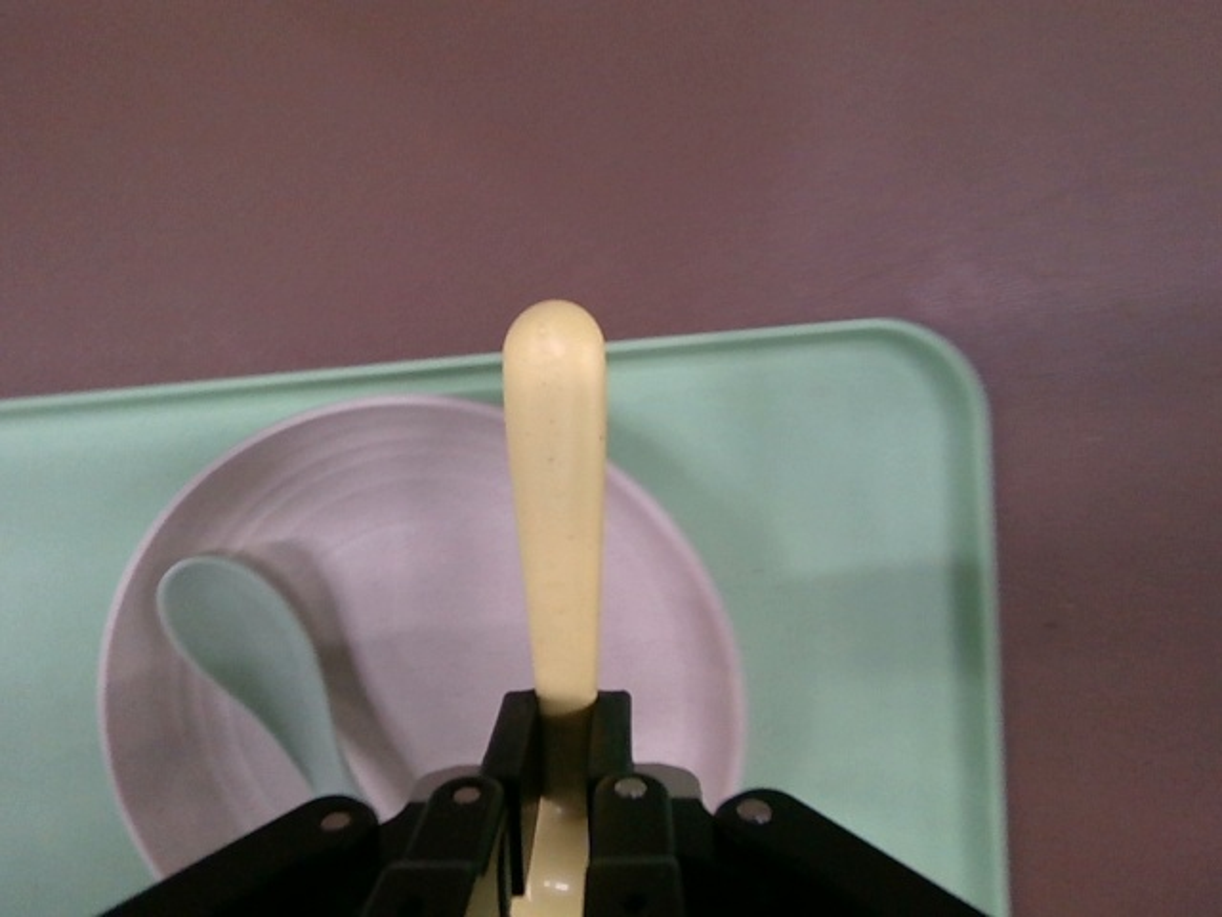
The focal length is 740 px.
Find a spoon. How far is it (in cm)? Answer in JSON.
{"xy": [247, 650], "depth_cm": 22.8}
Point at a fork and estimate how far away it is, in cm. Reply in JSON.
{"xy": [554, 499], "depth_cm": 12.7}
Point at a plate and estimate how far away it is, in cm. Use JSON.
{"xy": [652, 572], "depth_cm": 23.9}
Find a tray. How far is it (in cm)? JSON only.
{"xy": [860, 572], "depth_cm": 23.8}
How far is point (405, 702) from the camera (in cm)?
24.4
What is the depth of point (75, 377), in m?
0.243
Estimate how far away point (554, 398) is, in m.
0.120
